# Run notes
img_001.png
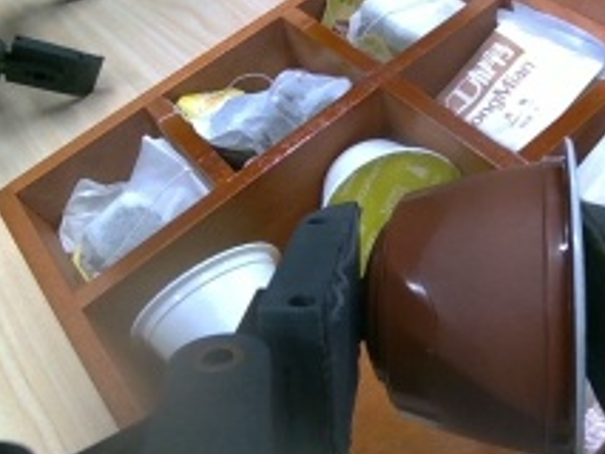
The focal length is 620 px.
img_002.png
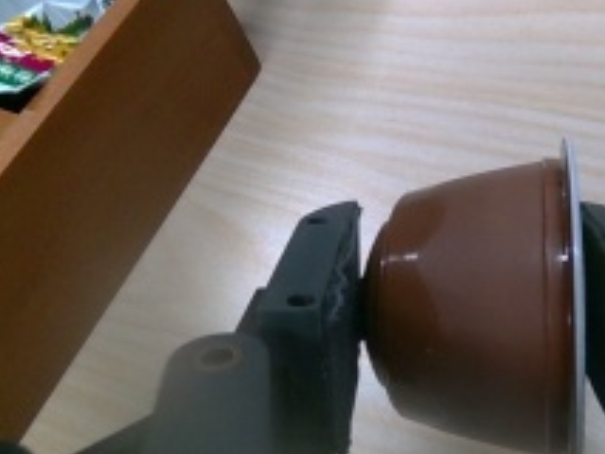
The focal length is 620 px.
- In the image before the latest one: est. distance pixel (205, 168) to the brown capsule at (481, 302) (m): 0.15
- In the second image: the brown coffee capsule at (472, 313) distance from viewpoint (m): 0.08
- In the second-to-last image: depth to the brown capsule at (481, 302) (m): 0.08
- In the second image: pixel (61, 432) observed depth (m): 0.17
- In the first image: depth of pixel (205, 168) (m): 0.21
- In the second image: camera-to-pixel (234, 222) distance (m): 0.19
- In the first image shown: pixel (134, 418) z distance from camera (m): 0.17
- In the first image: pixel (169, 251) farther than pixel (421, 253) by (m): 0.11
